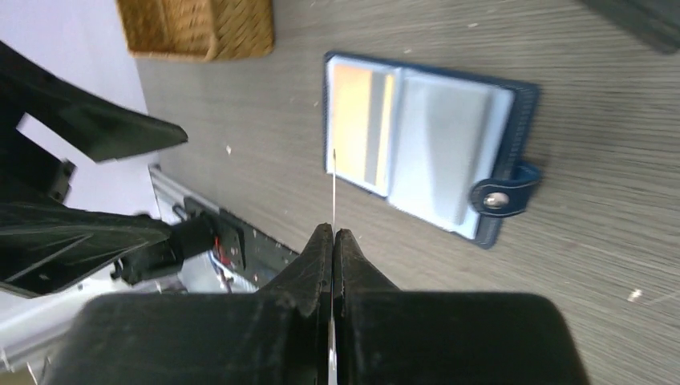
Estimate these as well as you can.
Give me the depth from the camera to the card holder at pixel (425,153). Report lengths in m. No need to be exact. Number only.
0.23
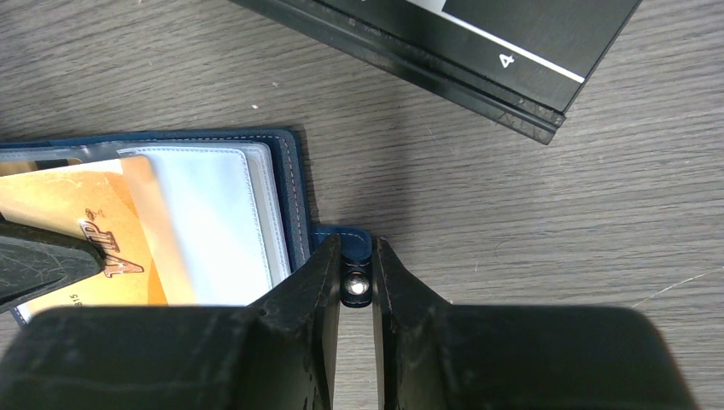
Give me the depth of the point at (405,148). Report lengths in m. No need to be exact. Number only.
0.13
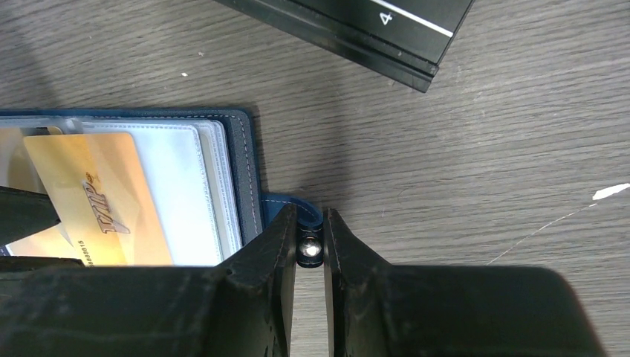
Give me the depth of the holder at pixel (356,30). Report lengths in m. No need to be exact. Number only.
0.08
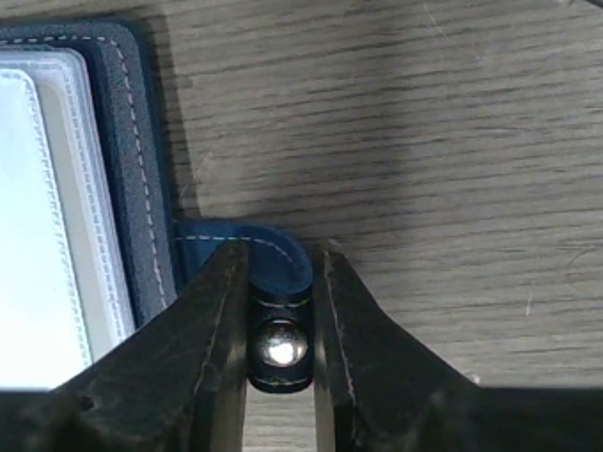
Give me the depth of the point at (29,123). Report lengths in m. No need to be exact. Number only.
0.14
